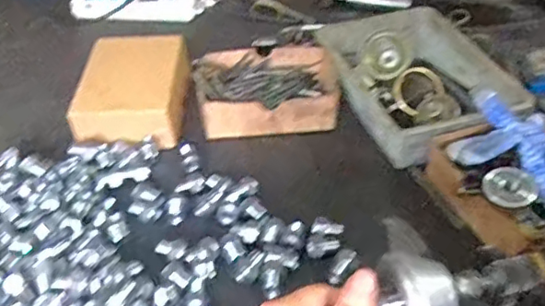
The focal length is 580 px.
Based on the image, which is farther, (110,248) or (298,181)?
(298,181)

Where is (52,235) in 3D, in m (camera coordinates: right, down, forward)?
(-0.211, 0.079, 0.555)

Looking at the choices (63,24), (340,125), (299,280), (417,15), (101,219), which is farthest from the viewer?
(63,24)

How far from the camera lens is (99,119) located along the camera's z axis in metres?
0.683

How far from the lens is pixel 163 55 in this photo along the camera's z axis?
0.740 m

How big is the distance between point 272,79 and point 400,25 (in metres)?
0.196

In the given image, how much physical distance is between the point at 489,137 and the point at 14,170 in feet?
1.656

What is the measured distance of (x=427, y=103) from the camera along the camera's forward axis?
668 mm

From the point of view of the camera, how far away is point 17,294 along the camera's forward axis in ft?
1.671

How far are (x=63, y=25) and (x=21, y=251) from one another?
53.1 centimetres

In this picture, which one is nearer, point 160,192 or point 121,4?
point 160,192

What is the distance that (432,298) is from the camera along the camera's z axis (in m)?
0.320

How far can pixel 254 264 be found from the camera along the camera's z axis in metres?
0.537

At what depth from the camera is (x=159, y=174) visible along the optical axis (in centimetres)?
66.7

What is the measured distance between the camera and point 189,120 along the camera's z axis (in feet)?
2.436

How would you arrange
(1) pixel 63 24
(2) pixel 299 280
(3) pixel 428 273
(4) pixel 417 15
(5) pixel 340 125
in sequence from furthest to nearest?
(1) pixel 63 24 > (4) pixel 417 15 > (5) pixel 340 125 > (2) pixel 299 280 > (3) pixel 428 273

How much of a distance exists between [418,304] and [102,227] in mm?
364

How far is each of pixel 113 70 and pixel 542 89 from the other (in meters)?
0.551

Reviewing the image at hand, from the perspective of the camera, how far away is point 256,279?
53.4 cm

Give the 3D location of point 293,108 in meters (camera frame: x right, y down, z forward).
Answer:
(0.025, -0.054, 0.701)

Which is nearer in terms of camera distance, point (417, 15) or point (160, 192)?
point (160, 192)

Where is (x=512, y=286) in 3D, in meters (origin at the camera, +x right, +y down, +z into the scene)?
(0.140, 0.078, 0.341)

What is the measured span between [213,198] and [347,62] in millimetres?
283
